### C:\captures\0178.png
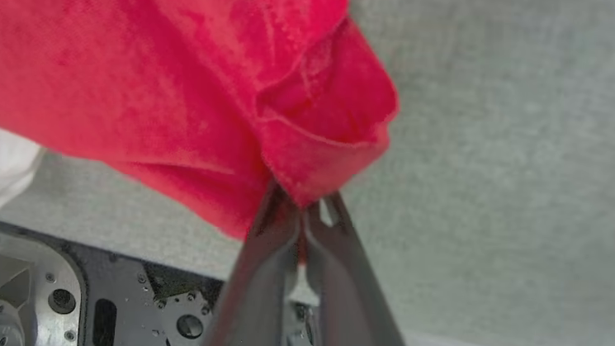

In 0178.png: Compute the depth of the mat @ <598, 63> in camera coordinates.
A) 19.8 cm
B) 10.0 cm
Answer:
B)
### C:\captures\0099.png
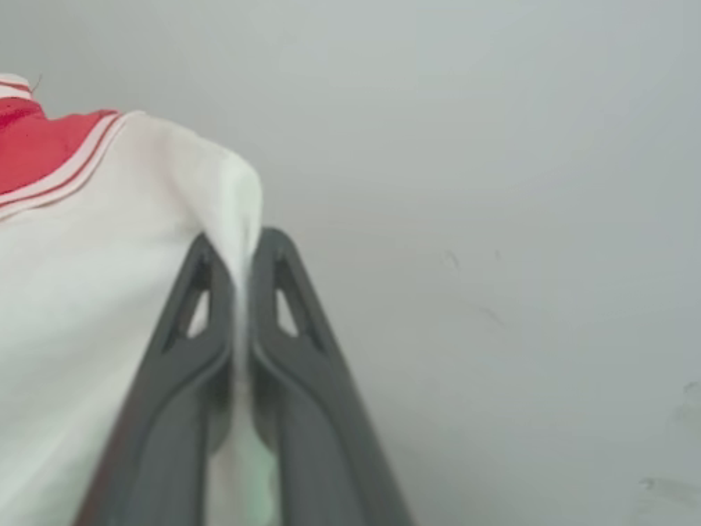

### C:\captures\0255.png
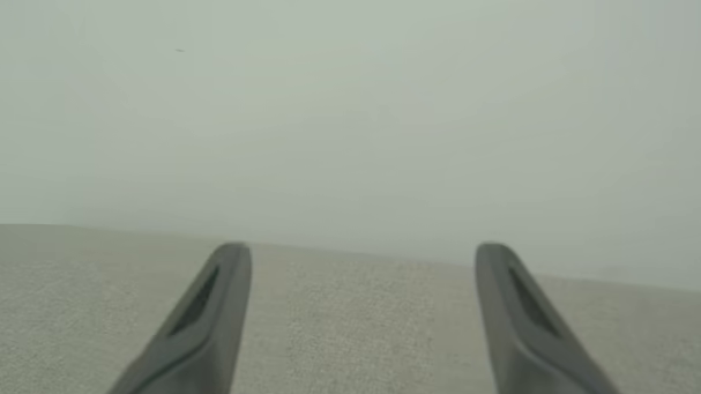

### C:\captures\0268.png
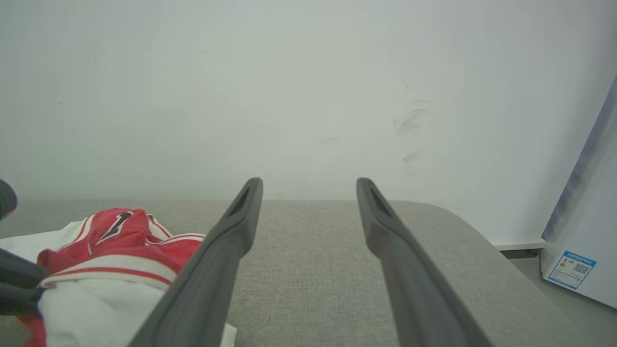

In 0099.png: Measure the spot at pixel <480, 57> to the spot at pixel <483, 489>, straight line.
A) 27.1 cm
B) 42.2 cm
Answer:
B)
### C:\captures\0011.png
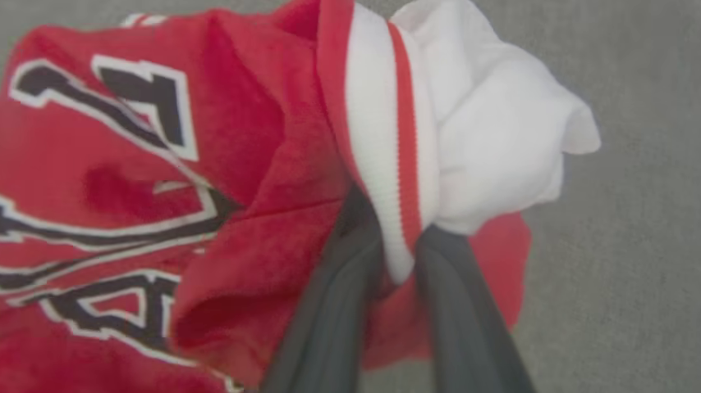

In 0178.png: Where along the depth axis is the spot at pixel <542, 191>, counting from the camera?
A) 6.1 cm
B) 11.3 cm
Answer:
B)
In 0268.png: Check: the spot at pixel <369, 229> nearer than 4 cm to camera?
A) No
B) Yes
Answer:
A)
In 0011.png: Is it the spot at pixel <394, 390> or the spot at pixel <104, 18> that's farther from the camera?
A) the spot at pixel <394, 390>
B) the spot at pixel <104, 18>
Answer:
B)
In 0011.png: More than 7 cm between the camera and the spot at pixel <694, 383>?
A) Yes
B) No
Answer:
A)
